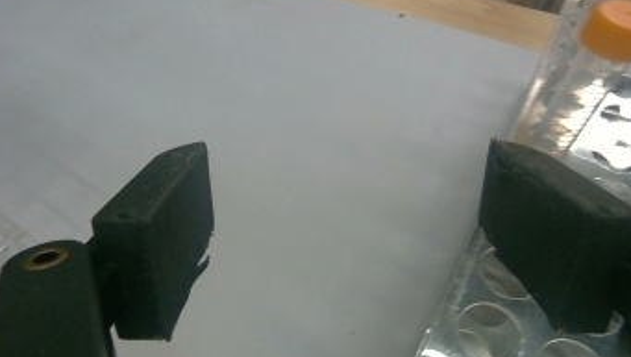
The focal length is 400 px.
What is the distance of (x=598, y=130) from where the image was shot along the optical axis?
0.17 metres

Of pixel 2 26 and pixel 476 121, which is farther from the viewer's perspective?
pixel 2 26

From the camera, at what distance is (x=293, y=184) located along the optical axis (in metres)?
0.25

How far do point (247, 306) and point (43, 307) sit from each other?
15.7 cm

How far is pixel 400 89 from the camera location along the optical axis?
0.30 metres

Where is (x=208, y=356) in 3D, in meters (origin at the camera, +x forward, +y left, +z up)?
(0.192, 0.051, -0.085)

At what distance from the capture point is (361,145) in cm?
26.9

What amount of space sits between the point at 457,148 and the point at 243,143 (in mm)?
144

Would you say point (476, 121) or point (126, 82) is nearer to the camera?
point (476, 121)

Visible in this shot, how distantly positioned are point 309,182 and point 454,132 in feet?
0.34

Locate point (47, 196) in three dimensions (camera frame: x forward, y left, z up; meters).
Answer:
(0.256, 0.171, -0.012)

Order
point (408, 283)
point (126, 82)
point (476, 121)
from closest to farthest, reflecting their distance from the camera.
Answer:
point (408, 283) → point (476, 121) → point (126, 82)

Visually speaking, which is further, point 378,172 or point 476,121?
point 476,121

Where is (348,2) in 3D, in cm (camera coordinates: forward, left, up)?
(38.1, -3.2, 16.8)

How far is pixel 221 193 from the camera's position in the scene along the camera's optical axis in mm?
251

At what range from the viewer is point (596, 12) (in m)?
0.13

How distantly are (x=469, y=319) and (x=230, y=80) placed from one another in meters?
0.26

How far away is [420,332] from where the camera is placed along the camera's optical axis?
193mm

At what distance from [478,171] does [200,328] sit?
184mm

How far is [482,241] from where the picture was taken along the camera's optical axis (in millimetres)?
141

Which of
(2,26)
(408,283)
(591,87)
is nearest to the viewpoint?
(591,87)

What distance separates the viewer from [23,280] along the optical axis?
62 mm

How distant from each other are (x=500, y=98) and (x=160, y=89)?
10.18 inches
